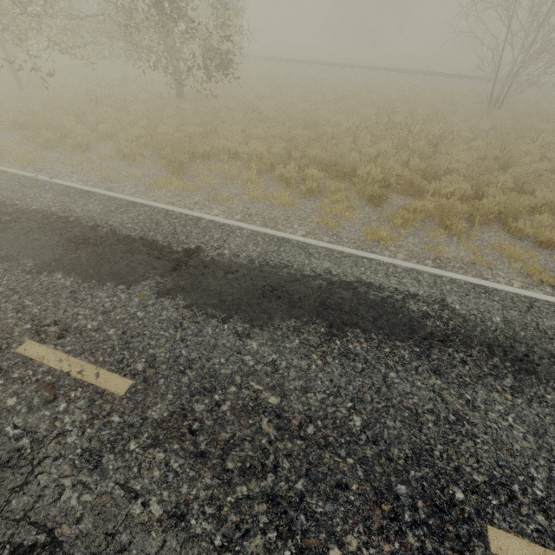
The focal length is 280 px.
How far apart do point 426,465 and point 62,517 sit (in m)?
3.11

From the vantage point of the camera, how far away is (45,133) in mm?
8469

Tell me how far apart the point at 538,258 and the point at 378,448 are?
5.60m

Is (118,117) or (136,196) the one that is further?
(118,117)

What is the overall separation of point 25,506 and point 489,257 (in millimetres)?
7421

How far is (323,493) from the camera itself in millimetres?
2379

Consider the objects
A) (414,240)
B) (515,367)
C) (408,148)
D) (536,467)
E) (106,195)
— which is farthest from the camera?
(408,148)

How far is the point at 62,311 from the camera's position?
12.0ft

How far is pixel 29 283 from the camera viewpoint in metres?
4.02

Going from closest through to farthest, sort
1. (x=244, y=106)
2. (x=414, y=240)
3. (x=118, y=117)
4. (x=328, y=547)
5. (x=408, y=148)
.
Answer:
(x=328, y=547) → (x=414, y=240) → (x=408, y=148) → (x=118, y=117) → (x=244, y=106)

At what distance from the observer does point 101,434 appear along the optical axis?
2625 millimetres

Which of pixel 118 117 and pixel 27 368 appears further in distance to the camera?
pixel 118 117

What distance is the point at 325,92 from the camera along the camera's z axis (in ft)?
55.6

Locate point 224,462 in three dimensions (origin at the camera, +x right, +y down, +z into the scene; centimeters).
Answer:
(-48, 167, 251)

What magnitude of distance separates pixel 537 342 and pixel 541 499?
6.87 ft

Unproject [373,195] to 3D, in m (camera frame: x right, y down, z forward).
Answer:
(2.31, -1.97, 6.68)

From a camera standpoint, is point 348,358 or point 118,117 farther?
point 118,117

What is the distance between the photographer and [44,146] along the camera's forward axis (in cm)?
842

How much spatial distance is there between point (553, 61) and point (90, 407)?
21.2m

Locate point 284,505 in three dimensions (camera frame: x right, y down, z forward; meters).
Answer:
(0.06, 1.90, 2.31)

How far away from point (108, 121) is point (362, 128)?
31.3 feet

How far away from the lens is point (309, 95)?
15289 millimetres

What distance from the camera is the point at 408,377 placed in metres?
3.23
